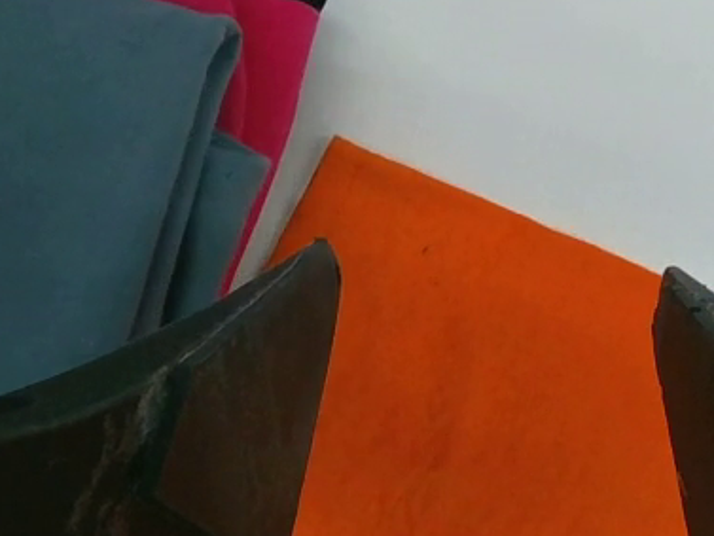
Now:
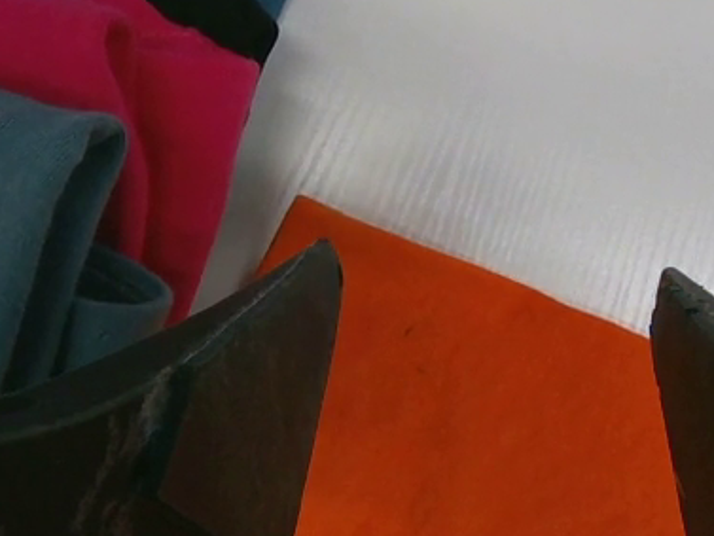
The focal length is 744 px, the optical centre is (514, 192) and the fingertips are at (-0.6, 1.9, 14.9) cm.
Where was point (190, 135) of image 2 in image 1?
[273, 54]
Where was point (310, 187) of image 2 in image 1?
[343, 130]
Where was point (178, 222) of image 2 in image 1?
[264, 121]
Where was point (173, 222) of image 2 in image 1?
[261, 119]
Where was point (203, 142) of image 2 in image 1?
[281, 62]
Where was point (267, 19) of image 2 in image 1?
out of view
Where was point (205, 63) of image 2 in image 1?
[284, 1]
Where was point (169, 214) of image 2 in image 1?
[259, 112]
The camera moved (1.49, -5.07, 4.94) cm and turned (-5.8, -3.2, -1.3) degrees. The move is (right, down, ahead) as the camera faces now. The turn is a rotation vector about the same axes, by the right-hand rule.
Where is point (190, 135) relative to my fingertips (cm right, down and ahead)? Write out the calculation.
In image 1: (273, 54)
Lens distortion: small
With the camera's turn undone = (273, 54) rotated by (5.8, 3.2, 1.3) degrees = (317, -28)
Parallax in y = -28 − 135 = -163 px
Pixels from centre = -28 − 192 = -220 px
Depth = (focal length × move down − pixels from centre × move ahead) ÷ parallax = (744 × (-5.07) − (-220) × 4.94) ÷ (-163) = (-3772.08 − (-1086.8)) ÷ (-163) = -2685.28 ÷ (-163) = 16.5 cm
Right of the camera = (x − centre x) × depth ÷ focal length = (190 − 514) × 16.5 ÷ 744 = -7.2 cm
Down from the camera = (y − centre y) × depth ÷ focal length = (135 − 192) × 16.5 ÷ 744 = -1.3 cm
From the fingertips = (right, down, depth) − fingertips = (-7.2, -1.3, 16.5) − (-0.6, 1.9, 14.9) = (-6.6, -3.2, 1.6) cm
Would closing now pinch that exact spot? no
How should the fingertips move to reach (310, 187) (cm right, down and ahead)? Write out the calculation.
In image 1: (343, 130)
Lens distortion: small
With the camera's turn undone = (343, 130) rotated by (5.8, 3.2, 1.3) degrees = (387, 51)
Parallax in y = 51 − 187 = -136 px
Pixels from centre = 51 − 192 = -141 px
Depth = (focal length × move down − pixels from centre × move ahead) ÷ parallax = (744 × (-5.07) − (-141) × 4.94) ÷ (-136) = (-3772.08 − (-696.54)) ÷ (-136) = -3075.54 ÷ (-136) = 22.6 cm
Right of the camera = (x − centre x) × depth ÷ focal length = (310 − 514) × 22.6 ÷ 744 = -6.2 cm
Down from the camera = (y − centre y) × depth ÷ focal length = (187 − 192) × 22.6 ÷ 744 = -0.2 cm
From the fingertips = (right, down, depth) − fingertips = (-6.2, -0.2, 22.6) − (-0.6, 1.9, 14.9) = (-5.6, -2.1, 7.7) cm
Would closing now pinch that exact spot? no
